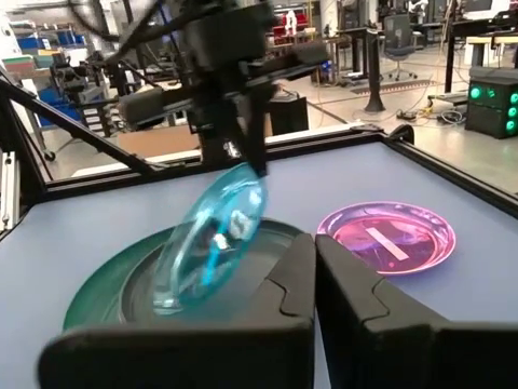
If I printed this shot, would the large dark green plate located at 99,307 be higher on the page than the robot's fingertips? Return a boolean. false
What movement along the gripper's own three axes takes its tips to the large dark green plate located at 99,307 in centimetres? 20.0cm left; 18.3cm down; 20.0cm forward
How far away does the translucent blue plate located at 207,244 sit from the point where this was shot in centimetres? 29.2cm
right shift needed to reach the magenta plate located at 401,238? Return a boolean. true
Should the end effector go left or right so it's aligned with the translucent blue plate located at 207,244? left
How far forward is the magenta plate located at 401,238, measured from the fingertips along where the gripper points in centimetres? 29.1cm
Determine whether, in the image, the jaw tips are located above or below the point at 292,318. above
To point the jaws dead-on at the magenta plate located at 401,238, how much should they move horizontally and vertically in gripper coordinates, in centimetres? 13.8cm right; 15.0cm down
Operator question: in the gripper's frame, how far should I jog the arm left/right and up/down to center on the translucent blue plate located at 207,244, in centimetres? 7.2cm left; 8.8cm down
